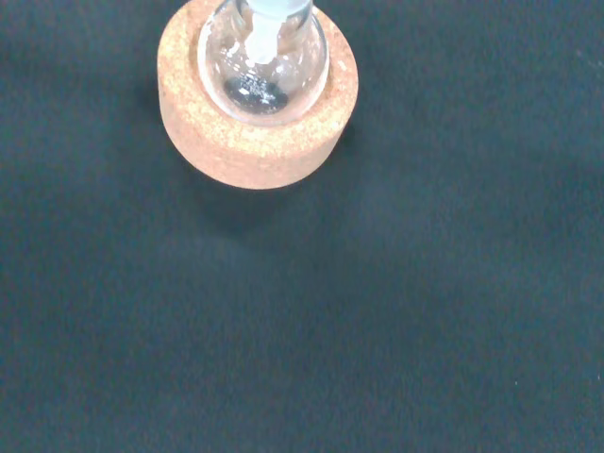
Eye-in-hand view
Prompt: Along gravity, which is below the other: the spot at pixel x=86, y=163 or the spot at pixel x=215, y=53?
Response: The spot at pixel x=86, y=163

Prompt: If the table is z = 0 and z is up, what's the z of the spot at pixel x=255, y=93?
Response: About 3.2 centimetres

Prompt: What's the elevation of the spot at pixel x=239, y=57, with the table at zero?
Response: About 3.9 centimetres

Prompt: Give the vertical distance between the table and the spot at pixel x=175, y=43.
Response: About 2.9 centimetres

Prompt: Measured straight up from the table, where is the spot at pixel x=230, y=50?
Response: About 3.9 centimetres

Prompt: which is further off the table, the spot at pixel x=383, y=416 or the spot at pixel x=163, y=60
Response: The spot at pixel x=163, y=60

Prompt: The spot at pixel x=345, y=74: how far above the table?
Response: About 2.6 centimetres

